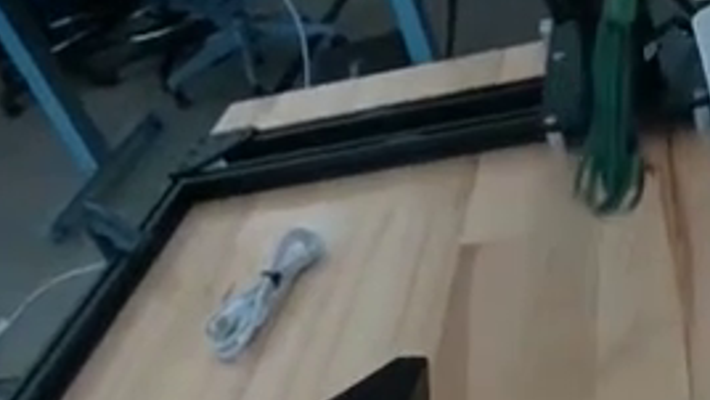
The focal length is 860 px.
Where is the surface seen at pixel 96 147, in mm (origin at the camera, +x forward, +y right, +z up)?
(3324, -885, 180)

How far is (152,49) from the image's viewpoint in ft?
13.008

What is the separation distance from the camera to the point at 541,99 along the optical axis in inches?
26.37

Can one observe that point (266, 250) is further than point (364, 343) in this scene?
Yes

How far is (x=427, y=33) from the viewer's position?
2.659 m

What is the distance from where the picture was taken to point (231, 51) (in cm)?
373.7

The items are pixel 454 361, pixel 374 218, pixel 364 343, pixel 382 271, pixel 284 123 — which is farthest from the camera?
pixel 284 123

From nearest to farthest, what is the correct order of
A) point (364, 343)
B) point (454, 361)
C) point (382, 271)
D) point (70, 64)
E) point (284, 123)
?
point (454, 361) → point (364, 343) → point (382, 271) → point (284, 123) → point (70, 64)

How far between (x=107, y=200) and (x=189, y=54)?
0.973 metres

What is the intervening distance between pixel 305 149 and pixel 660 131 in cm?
29.4

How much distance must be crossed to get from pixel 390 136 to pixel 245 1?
10.129ft

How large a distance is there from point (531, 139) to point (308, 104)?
0.254 meters

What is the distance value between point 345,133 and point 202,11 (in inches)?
123.15

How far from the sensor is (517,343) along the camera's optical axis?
0.463m

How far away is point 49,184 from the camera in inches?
135.80

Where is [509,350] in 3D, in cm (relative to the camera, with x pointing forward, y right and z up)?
(45.9, 8.4, -8.2)

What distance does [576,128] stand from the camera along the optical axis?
606 millimetres

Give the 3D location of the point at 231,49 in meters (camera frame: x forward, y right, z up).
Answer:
(3.713, -0.471, 0.606)

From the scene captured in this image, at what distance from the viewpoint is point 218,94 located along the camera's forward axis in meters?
3.627

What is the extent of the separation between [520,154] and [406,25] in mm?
2046

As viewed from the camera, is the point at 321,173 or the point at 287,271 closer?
the point at 287,271

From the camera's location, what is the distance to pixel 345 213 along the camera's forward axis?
2.139 ft

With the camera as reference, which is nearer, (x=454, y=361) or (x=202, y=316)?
(x=454, y=361)
